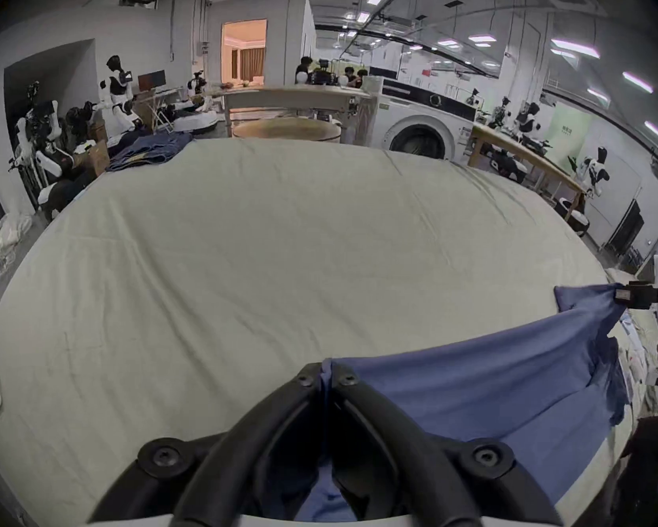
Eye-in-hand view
Which is the more distant of pixel column 454, row 397 and pixel column 296, row 250? Answer in JSON.
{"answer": "pixel column 296, row 250"}
Is pixel column 420, row 202 more in the foreground than pixel column 247, row 399? Answer in JSON.
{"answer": false}
Tell me the distance from the viewpoint to the blue cloth at column 477, row 389. (in centimeters) Answer in JSON.
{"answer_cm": 16}
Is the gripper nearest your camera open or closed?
Its fingertips are closed together.
Tell me the distance from the viewpoint to pixel column 370, row 411. (in centimeters) Answer in JSON.
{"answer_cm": 8}
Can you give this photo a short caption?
Robot grippers handling blue fabric
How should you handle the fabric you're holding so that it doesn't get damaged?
Lift gently, without yanking
